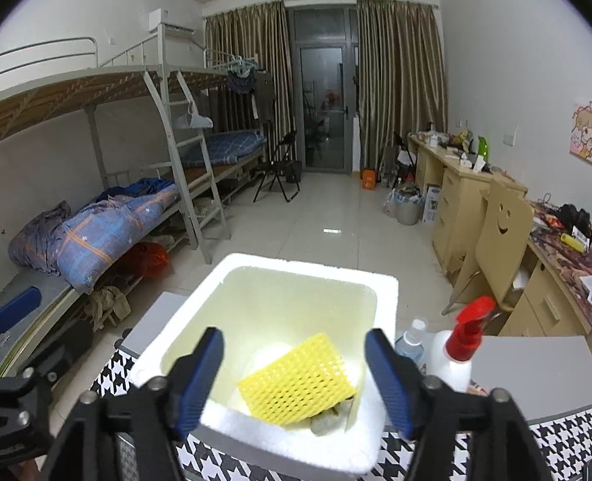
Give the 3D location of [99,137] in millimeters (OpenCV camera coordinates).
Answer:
(-1835, -1036, 1760)

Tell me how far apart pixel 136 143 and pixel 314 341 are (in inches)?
114.26

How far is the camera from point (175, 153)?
4.811ft

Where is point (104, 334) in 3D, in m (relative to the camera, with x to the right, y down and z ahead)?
(-1.218, 0.563, 1.215)

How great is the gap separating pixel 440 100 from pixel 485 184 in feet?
7.181

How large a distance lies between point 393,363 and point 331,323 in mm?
177

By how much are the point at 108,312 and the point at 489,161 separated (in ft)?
10.315

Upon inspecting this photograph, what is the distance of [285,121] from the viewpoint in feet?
10.972

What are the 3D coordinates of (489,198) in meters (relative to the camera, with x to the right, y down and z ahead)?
(0.871, -0.214, 0.912)

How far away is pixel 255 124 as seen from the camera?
3347 millimetres

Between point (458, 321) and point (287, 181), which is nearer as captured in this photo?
point (458, 321)

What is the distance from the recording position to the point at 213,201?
2.250m

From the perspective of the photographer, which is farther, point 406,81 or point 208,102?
point 208,102

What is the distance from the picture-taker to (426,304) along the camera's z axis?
1.414 meters

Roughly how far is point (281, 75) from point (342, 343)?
3653 mm

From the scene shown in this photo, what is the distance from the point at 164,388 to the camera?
6.5cm

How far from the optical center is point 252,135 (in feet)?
10.606

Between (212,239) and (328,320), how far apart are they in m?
2.060

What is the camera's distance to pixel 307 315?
26.1cm

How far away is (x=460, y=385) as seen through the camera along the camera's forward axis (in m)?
0.151

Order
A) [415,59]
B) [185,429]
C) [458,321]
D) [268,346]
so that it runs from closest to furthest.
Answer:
[185,429] → [458,321] → [268,346] → [415,59]

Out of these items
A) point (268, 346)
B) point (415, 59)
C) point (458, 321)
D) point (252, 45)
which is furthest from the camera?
point (252, 45)

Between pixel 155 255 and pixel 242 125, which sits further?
pixel 242 125
